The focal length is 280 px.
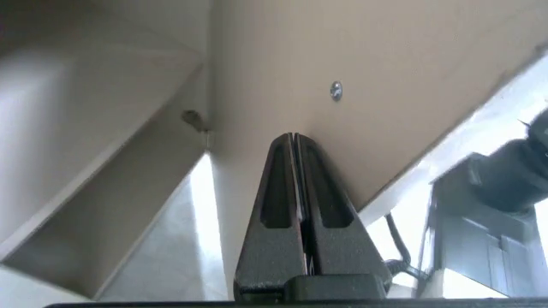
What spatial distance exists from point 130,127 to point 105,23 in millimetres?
197

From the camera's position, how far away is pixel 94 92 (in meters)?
0.36

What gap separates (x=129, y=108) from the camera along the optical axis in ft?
1.20

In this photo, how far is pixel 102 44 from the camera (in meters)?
0.40

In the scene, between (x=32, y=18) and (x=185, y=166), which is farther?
(x=185, y=166)

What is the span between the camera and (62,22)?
403 millimetres

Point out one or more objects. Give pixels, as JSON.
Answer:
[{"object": "pale panel", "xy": [386, 69]}]

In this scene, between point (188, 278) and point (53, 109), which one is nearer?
point (53, 109)

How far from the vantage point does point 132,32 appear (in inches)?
16.98

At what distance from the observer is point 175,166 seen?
0.59m

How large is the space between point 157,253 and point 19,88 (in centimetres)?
47.8

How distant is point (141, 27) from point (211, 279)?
57.7 centimetres

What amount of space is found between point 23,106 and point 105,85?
0.09m

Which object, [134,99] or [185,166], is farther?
[185,166]

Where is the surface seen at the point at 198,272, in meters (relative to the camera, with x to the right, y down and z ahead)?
(-0.186, 0.287, 0.698)

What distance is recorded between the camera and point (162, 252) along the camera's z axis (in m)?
0.69

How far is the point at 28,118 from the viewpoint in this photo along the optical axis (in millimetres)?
318

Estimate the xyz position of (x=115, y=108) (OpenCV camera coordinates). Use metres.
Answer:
(-0.203, -0.064, 0.359)
